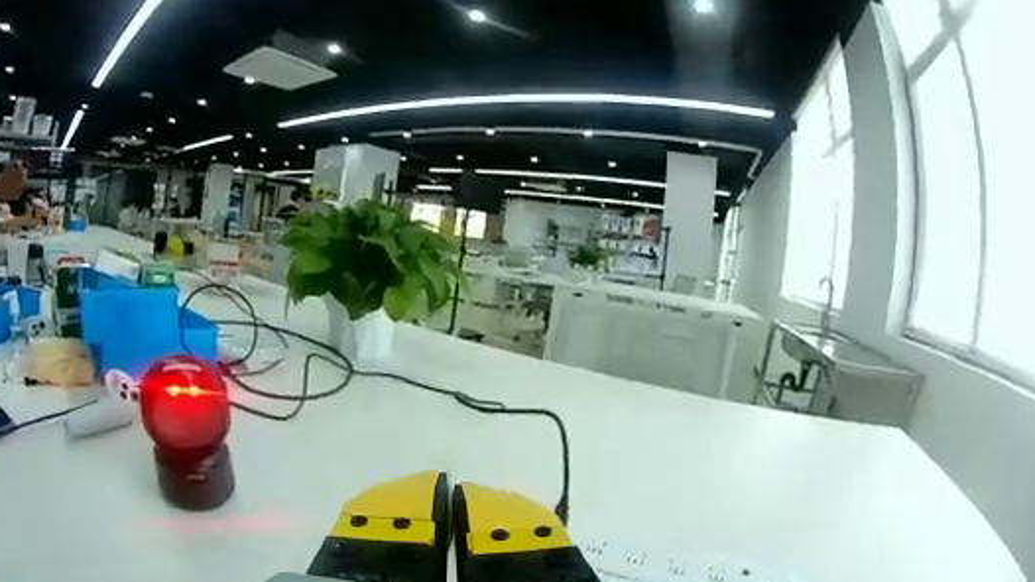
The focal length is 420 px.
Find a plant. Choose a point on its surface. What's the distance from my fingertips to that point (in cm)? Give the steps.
Where the fingertips would meet: at (503, 448), depth ≈ 12.8 cm
Plant: at (361, 254), depth ≈ 70.4 cm
Forward = object depth - fingertip depth = 70.4 - 12.8 = 57.6 cm
Right of the fingertips ≈ -19.7 cm
Down from the fingertips ≈ -9.6 cm
Total distance = √(forward² + right² + down²) = √(57.6² + (-19.7)² + (-9.6)²) = 61.6 cm
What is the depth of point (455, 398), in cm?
66.5
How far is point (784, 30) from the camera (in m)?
1.917
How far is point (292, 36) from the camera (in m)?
3.097
